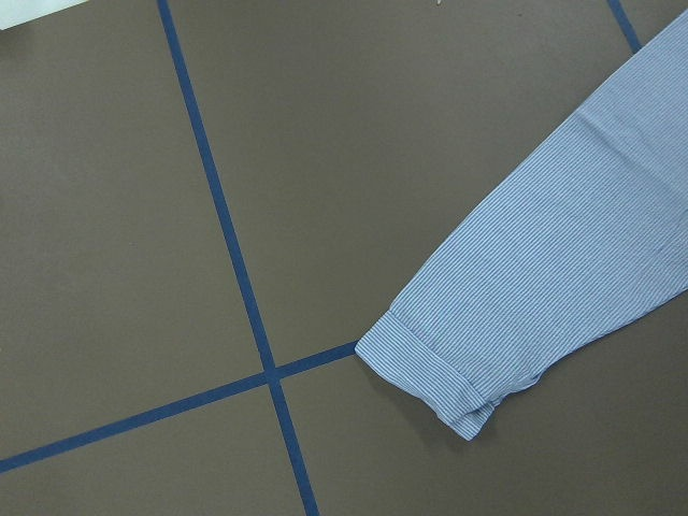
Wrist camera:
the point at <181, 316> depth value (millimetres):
429
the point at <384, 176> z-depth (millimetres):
443
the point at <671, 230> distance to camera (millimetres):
423
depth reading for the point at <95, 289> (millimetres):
437
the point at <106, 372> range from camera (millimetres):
423
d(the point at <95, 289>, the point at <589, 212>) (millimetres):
433
